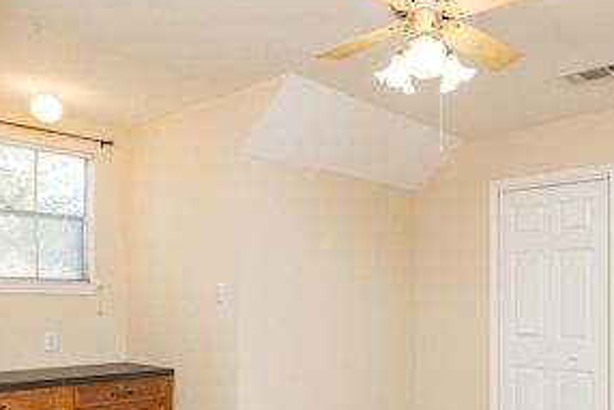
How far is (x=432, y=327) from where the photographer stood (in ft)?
16.1

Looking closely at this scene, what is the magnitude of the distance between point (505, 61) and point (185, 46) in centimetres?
173

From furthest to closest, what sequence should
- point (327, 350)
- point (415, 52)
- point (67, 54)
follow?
point (327, 350)
point (67, 54)
point (415, 52)

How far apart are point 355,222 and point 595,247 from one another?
5.62 ft

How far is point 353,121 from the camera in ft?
14.1

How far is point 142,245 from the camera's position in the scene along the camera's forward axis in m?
4.87

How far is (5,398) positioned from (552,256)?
339cm

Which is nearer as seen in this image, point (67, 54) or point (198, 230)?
point (67, 54)

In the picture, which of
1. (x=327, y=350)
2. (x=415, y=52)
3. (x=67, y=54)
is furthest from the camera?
(x=327, y=350)

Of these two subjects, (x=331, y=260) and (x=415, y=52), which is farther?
(x=331, y=260)

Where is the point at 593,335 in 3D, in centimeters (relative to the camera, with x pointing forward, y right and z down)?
(388, 188, 85)

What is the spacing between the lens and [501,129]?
4.53 meters

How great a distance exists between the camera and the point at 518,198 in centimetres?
447

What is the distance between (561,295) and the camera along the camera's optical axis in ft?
13.5

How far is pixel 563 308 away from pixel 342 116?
194cm

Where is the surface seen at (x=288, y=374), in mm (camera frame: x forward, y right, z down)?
(4153, -109, 1104)

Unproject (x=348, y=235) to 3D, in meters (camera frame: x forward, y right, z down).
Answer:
(4.64, 0.32, 0.22)

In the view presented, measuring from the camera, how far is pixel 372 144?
454cm

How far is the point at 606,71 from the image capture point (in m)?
3.34

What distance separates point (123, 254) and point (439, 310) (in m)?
2.36

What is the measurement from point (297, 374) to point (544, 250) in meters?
1.89

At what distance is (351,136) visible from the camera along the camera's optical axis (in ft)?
14.4

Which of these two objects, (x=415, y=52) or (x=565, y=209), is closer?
(x=415, y=52)
